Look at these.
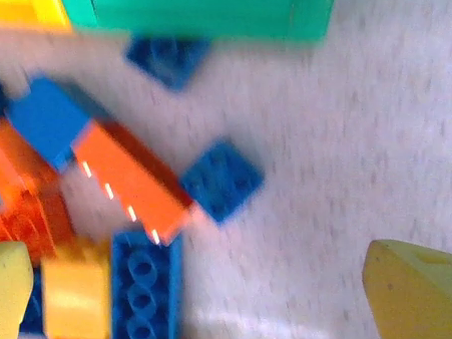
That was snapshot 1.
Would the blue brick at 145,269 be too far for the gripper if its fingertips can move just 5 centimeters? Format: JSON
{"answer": true}
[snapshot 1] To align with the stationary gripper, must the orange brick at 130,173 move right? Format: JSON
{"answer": true}
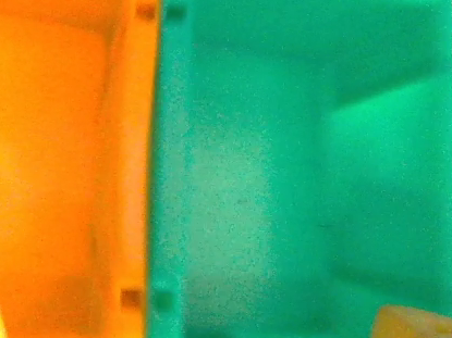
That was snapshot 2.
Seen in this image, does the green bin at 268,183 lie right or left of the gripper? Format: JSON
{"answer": "right"}
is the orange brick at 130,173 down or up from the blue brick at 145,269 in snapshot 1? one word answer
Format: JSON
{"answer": "up"}
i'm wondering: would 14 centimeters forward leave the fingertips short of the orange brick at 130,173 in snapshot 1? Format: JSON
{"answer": false}
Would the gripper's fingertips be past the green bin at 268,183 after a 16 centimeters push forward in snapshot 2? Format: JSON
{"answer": true}
